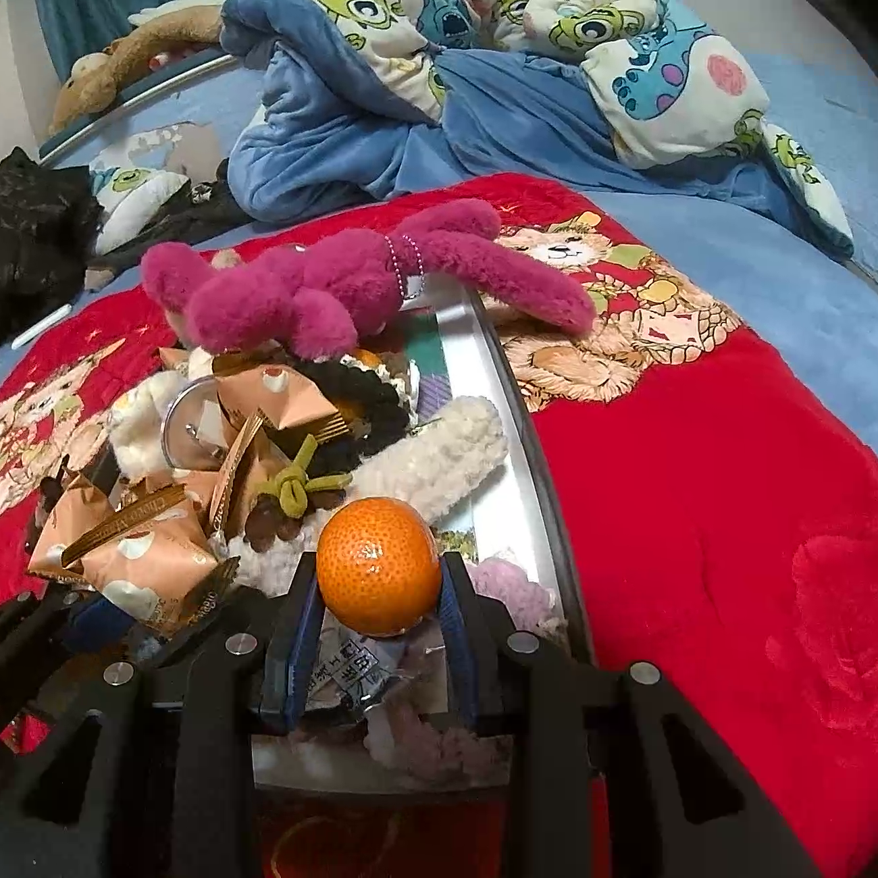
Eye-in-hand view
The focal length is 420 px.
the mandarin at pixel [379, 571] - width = 3.2 centimetres
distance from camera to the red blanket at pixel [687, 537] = 12.8 centimetres
